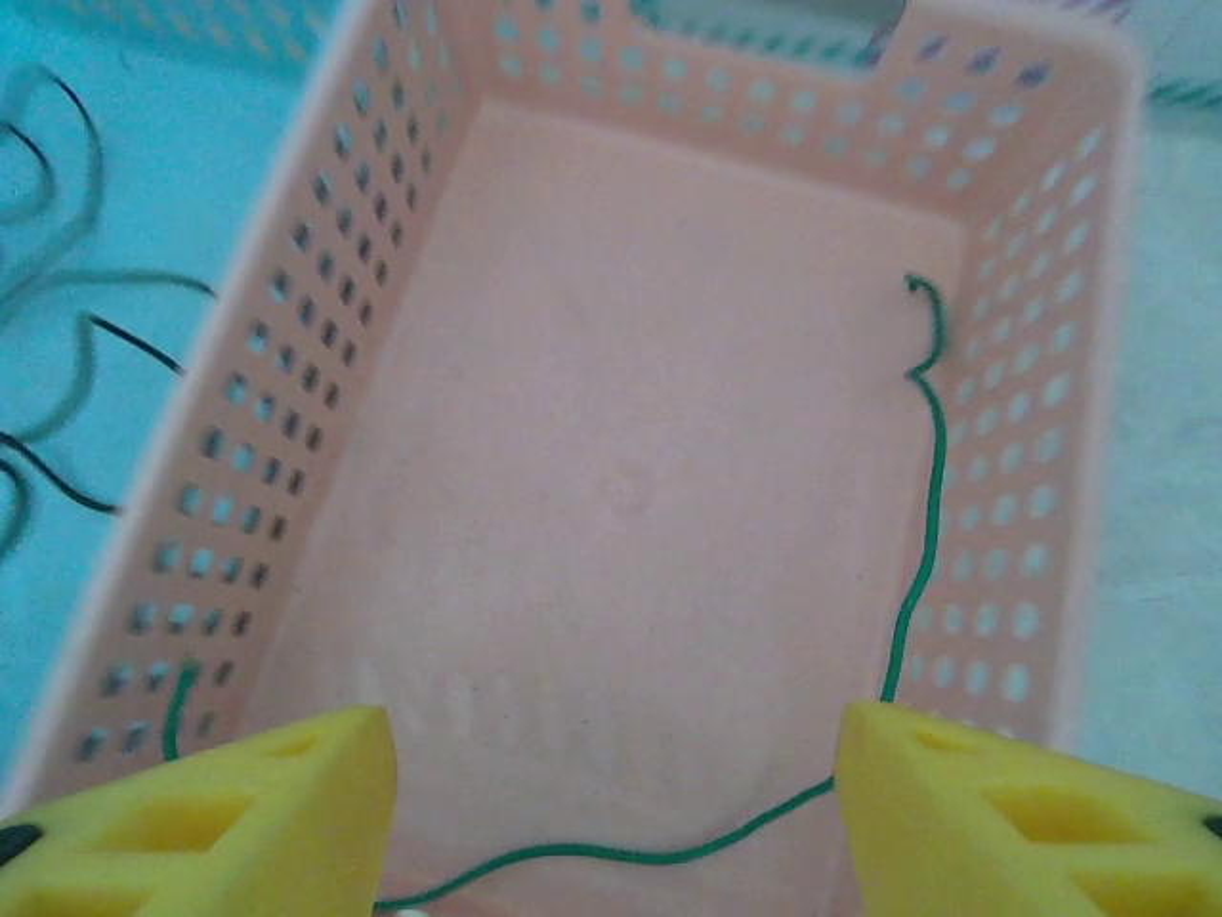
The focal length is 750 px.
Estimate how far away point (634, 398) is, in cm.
26.0
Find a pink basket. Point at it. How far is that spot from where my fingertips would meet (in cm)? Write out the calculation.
Where the fingertips would meet: at (614, 744), depth ≈ 9.3 cm
Pink basket: at (382, 306), depth ≈ 25.6 cm
Ahead = object depth − fingertip depth = 25.6 − 9.3 = 16.3 cm
Right of the fingertips ≈ -7.6 cm
Down from the fingertips ≈ -8.8 cm
Total distance = √(ahead² + right² + down²) = √(16.3² + (-7.6)² + (-8.8)²) = 20.0 cm
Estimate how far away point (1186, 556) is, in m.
0.251
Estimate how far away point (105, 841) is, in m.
0.063
